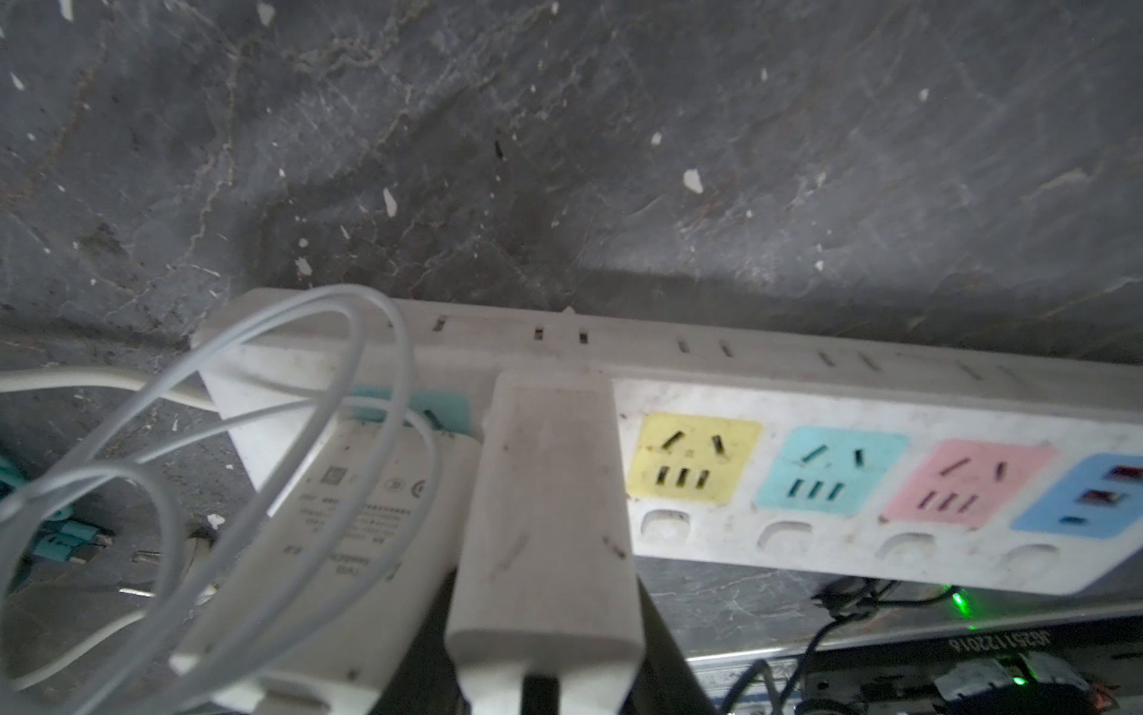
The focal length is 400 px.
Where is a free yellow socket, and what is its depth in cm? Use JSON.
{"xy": [692, 453], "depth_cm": 11.6}
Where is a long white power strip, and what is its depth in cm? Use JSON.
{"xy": [835, 455], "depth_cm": 11.4}
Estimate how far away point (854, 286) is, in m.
0.121
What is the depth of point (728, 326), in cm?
13.0
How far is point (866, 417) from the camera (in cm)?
10.8
